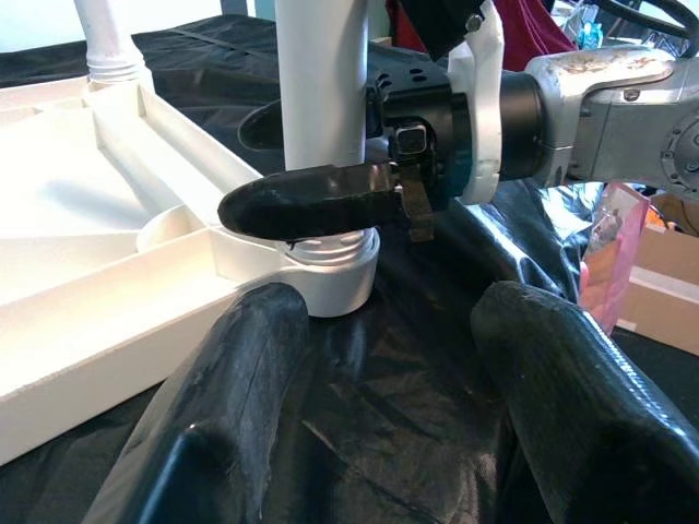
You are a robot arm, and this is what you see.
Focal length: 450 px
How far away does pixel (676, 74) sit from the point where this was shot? 6.6 inches
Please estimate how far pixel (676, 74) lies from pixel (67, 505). 10.3 inches
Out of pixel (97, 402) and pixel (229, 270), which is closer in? pixel (97, 402)
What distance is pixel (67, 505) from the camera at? 5.4 inches
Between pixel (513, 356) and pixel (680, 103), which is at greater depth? pixel (680, 103)
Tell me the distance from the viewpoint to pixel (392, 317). 8.3 inches
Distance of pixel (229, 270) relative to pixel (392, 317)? 3.1 inches
